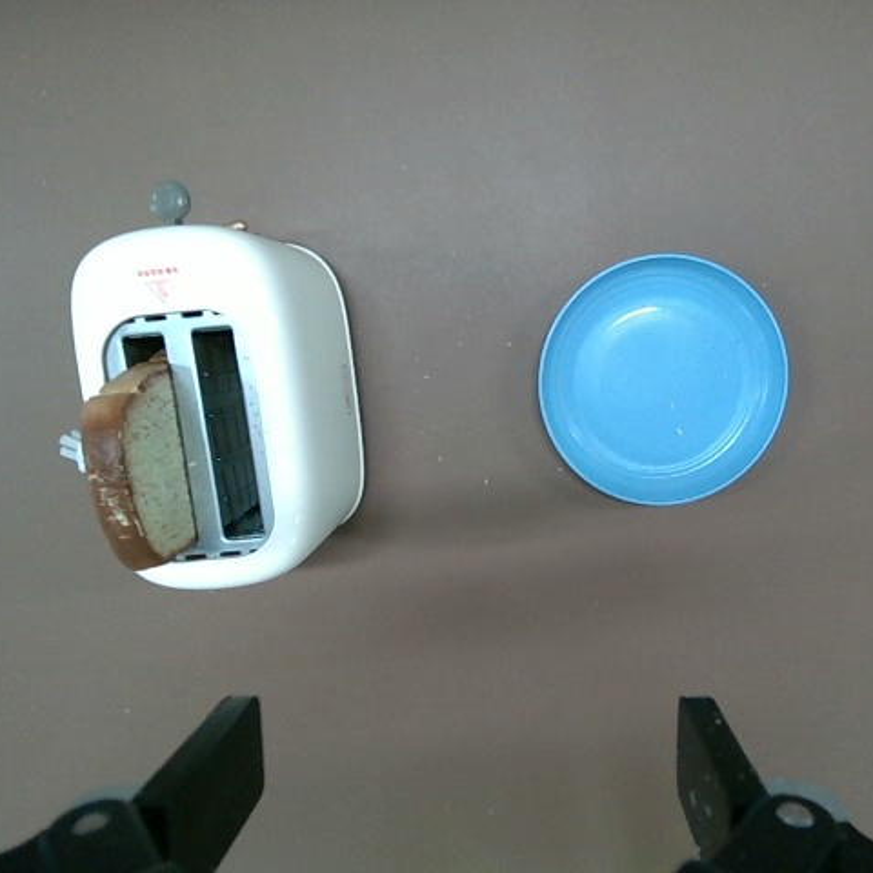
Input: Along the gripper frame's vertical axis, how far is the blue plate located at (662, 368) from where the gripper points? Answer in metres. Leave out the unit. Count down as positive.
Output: -0.088
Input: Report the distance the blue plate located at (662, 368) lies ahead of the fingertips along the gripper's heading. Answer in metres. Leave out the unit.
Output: 0.419
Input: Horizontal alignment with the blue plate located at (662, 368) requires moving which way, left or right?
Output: right
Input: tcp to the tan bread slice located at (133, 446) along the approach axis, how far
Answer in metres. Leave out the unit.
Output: 0.203
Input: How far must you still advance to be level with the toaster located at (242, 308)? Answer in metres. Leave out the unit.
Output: 0.257
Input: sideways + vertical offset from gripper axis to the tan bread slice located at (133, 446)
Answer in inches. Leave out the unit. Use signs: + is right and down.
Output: (-7.4, -1.7)
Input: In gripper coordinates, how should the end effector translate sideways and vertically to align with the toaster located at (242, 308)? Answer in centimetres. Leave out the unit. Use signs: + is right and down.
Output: (-15.0, -11.9)
